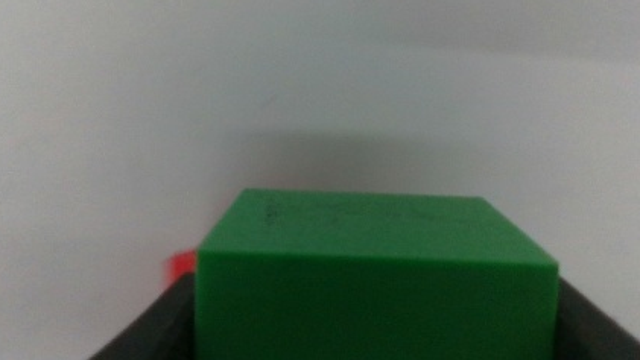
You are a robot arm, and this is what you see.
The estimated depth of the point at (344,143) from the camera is 0.26 m.
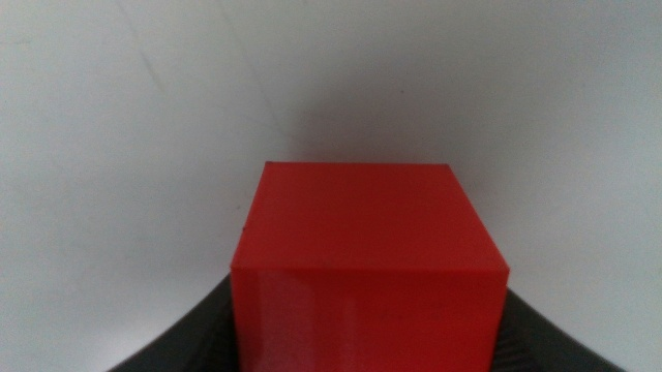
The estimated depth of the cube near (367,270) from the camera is 0.08 m.
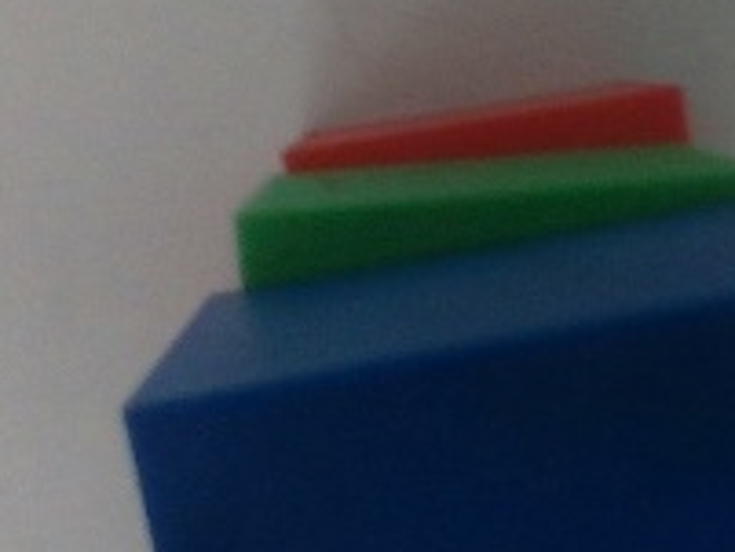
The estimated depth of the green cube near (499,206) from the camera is 0.18 m.
